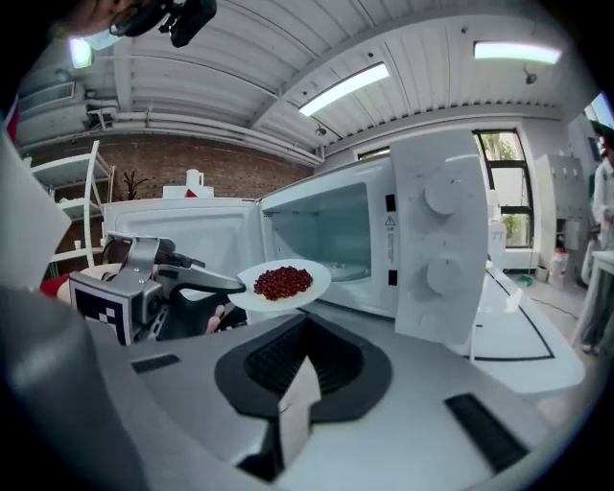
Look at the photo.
Estimate depth: the spot at pixel [282, 115]. Use m. A rough figure will do.
1.8
Looking at this photo, what's the depth of the spot at pixel [179, 248] in m? A rough figure will do.
0.2
Tell me the distance from the viewpoint to the spot at pixel [359, 292]. Use m. A rough figure will do.
0.2
Check which of the spot at pixel [215, 305] and the spot at pixel [303, 129] is farther from the camera.
spot at pixel [303, 129]
What's the distance to the spot at pixel [335, 132] from the camera position in m? A rough figure will do.
2.4
How far does the camera sit from the spot at pixel [339, 162] in m? A rough figure will do.
2.9
What distance separates the spot at pixel [335, 132] from the spot at pixel [215, 305] in m? A rough figure will do.
3.2
